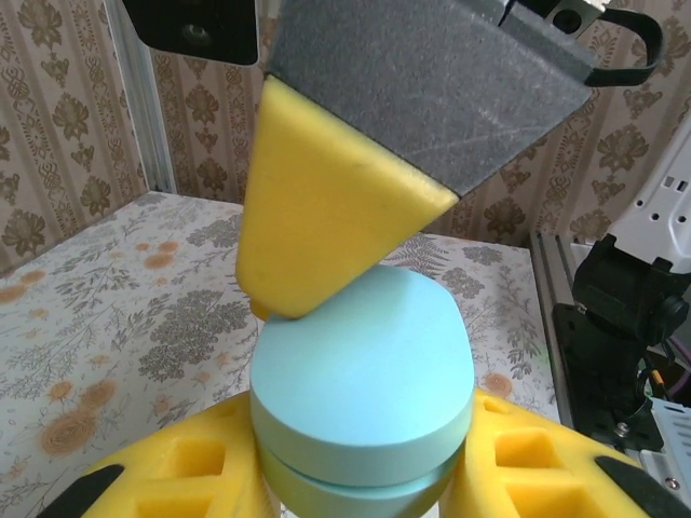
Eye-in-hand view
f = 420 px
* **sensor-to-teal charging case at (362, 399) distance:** 0.067 m
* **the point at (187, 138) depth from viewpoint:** 0.818 m
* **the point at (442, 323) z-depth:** 0.083 m
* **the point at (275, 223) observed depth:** 0.069 m
